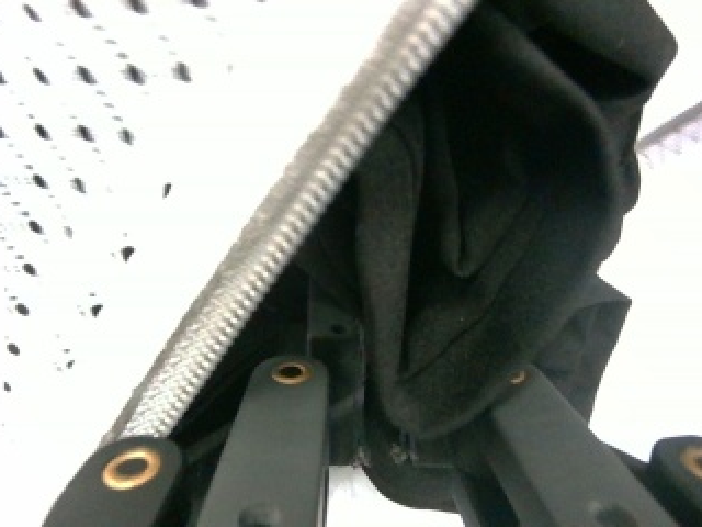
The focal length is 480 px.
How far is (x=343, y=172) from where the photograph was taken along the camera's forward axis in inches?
2.95

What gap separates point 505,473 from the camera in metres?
0.066

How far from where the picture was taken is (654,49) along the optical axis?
0.085 m

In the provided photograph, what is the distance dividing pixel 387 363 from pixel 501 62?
0.053 m

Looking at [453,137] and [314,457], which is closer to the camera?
[314,457]

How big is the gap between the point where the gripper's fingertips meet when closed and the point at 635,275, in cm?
11.7

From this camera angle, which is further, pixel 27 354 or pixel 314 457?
pixel 27 354

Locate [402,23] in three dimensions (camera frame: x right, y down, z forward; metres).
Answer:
(0.007, -0.034, 0.068)

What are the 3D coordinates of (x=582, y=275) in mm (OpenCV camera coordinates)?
(37, 2, 78)

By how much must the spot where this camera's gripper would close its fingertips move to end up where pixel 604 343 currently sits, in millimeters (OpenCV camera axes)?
(62, 13, 13)

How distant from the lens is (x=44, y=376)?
123mm

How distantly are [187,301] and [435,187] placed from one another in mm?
49

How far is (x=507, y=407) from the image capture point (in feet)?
0.240

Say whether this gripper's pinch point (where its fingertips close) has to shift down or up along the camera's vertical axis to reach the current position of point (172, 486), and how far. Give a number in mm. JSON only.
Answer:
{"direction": "down", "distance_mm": 21}

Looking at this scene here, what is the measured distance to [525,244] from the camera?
0.277ft

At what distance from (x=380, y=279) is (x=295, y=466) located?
33 millimetres

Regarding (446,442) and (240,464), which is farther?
(446,442)

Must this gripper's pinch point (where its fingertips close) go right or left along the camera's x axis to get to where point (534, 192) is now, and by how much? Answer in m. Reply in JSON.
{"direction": "right", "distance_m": 0.028}

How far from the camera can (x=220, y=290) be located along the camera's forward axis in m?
0.082

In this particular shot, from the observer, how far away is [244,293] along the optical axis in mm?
80

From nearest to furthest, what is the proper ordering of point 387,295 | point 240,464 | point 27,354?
point 240,464
point 387,295
point 27,354

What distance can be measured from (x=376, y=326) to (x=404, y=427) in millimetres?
17

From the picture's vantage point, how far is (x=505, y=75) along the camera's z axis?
0.079 m

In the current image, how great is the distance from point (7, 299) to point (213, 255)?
0.306 feet

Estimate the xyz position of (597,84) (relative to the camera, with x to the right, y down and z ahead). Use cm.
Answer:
(4.3, -3.1, 8.4)

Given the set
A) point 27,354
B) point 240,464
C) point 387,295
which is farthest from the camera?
point 27,354
